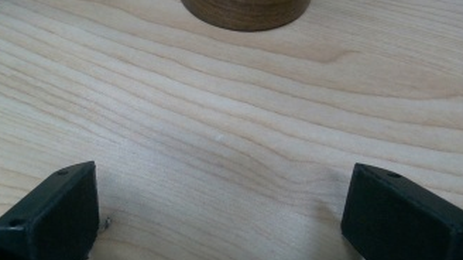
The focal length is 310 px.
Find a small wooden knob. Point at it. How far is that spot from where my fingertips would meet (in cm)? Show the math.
Where the fingertips would meet: pixel (214, 184), depth ≈ 11.2 cm
Small wooden knob: pixel (243, 14), depth ≈ 13.6 cm
Forward = object depth - fingertip depth = 13.6 - 11.2 = 2.4 cm
Right of the fingertips ≈ 1.5 cm
Down from the fingertips ≈ -7.4 cm
Total distance = √(forward² + right² + down²) = √(2.4² + 1.5² + (-7.4)²) = 7.9 cm
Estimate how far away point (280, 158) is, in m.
0.112
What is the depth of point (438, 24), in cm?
14.5
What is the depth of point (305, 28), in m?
0.144
